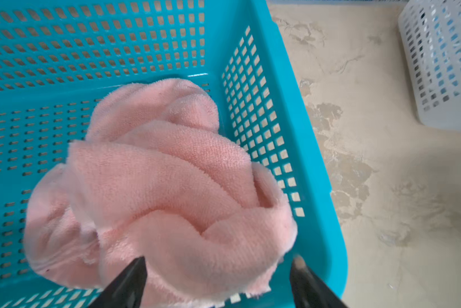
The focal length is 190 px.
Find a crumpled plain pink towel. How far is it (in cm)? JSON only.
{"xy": [163, 181], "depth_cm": 14.5}
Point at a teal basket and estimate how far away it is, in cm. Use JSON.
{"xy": [266, 63], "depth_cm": 16.3}
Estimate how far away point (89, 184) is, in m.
0.14
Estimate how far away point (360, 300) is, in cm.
21.1
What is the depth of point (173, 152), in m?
0.16
